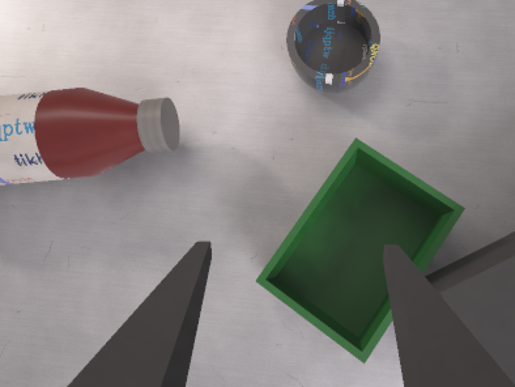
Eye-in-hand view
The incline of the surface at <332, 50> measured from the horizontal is 0 degrees.
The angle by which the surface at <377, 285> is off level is 0 degrees.
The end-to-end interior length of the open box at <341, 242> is 78 millimeters.
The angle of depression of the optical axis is 77 degrees.
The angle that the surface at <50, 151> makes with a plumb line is 53 degrees.
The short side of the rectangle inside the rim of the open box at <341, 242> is 55 millimeters.
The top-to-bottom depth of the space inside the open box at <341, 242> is 39 millimeters.
